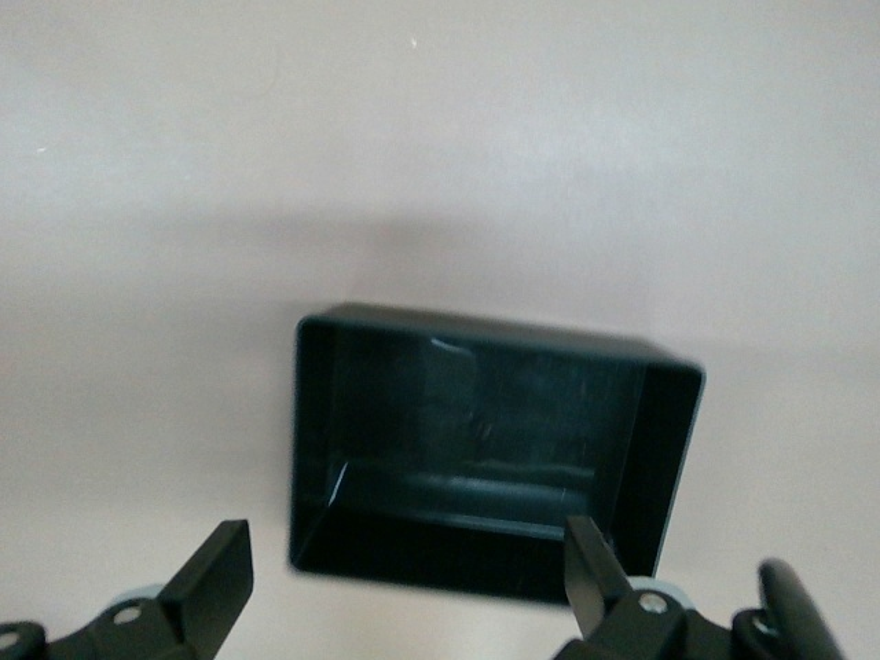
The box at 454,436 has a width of 331 millimetres.
